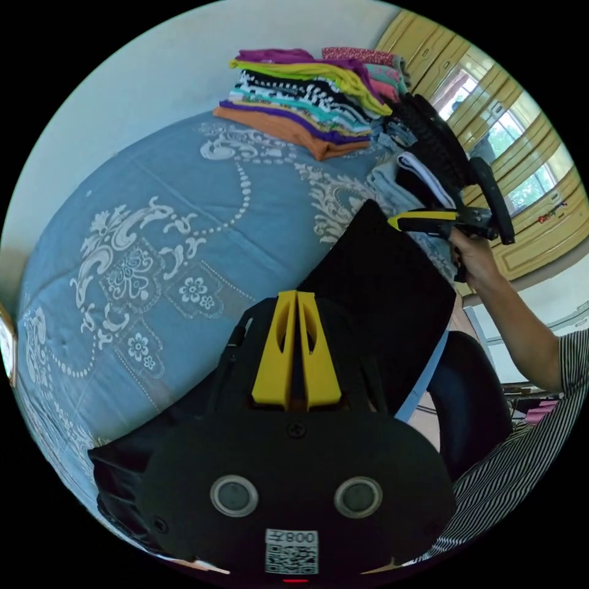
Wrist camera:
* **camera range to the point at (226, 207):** 10.7 in
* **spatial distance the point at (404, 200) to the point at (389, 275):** 9.3 in
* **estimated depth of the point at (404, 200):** 13.9 in
